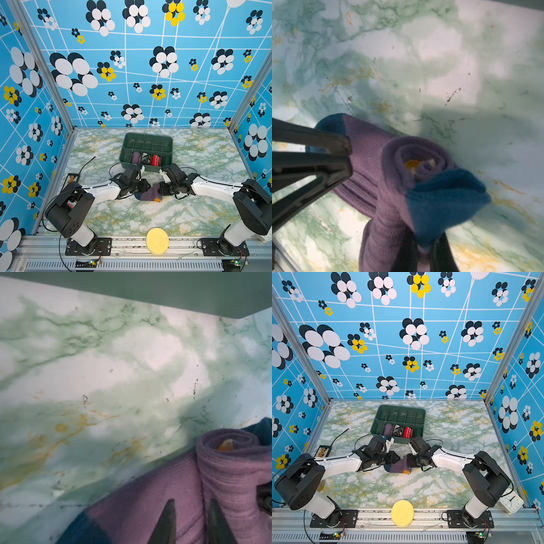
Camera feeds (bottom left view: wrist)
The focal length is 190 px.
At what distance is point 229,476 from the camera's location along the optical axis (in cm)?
9.8

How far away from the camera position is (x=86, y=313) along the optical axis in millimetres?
113

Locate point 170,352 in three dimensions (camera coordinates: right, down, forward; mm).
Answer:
(24, -37, 130)

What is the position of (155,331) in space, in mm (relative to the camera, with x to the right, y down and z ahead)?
(13, -48, 126)

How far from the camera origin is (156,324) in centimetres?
12.6

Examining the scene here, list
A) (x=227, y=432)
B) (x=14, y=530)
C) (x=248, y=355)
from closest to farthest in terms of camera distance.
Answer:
(x=14, y=530), (x=227, y=432), (x=248, y=355)

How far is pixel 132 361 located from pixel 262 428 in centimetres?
9.5

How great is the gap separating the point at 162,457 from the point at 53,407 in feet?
0.222

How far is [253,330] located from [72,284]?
15.4cm

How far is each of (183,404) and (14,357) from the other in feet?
0.309

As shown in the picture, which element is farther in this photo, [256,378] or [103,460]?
[256,378]

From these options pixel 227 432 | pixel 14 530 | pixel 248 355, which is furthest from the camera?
pixel 248 355

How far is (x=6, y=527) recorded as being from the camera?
0.104 metres

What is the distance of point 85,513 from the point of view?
110mm

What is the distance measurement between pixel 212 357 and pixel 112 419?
0.090m

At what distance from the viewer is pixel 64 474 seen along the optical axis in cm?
11.1

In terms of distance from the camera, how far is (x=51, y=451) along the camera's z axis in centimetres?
10.9

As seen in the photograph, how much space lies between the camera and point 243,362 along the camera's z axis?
6.11 inches

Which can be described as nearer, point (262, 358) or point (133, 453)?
point (133, 453)

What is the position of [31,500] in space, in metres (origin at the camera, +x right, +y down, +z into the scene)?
(-0.045, 0.040, 0.107)

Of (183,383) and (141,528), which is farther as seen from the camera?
(183,383)

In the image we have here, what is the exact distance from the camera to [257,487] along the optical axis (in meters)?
0.106

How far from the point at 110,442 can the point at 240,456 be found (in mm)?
76
